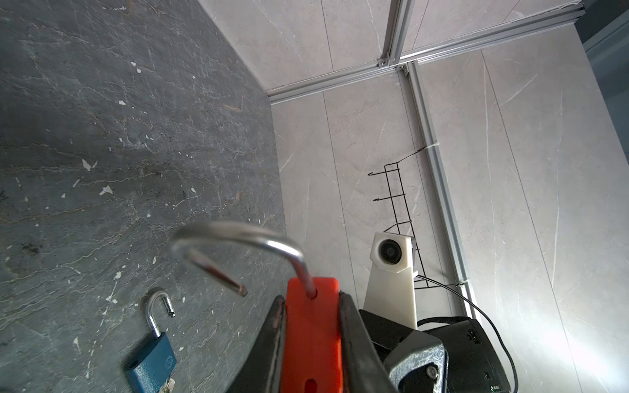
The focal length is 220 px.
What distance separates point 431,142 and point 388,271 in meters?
0.559

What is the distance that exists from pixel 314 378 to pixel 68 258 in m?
0.210

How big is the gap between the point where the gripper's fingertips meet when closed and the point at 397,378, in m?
0.069

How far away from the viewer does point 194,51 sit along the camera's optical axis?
14.47 inches

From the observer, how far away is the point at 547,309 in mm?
568

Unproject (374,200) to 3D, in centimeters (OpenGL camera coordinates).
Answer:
(18.9, -4.3, -69.0)

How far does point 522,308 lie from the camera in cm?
57.9

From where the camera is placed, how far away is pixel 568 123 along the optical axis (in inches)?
24.08

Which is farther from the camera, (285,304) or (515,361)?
(515,361)

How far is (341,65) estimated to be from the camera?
709mm

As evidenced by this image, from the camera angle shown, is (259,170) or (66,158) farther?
(259,170)

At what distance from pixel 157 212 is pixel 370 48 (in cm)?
67.3

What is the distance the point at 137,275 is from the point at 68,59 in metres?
0.189

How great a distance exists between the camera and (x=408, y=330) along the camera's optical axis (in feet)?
0.593

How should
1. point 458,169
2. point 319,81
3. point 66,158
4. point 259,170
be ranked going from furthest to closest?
point 319,81 > point 458,169 > point 259,170 > point 66,158

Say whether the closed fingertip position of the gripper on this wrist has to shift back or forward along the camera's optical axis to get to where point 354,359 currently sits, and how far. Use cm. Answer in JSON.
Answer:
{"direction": "back", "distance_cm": 3.0}

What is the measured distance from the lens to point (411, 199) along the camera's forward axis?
0.667 meters

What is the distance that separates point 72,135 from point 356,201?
62.5cm

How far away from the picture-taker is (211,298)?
308 millimetres

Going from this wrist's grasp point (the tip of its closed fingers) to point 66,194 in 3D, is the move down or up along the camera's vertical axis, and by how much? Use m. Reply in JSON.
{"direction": "up", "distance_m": 0.044}

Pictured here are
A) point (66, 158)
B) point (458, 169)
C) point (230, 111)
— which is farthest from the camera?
point (458, 169)

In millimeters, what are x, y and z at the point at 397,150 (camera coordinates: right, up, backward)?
(264, 106, -694)

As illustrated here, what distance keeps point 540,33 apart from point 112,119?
104.3 centimetres

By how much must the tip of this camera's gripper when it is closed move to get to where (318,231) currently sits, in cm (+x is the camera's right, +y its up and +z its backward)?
(1.7, -8.6, -62.2)

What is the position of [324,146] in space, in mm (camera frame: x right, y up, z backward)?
(35, 127, -746)

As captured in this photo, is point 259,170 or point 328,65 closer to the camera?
point 259,170

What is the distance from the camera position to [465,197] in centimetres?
63.7
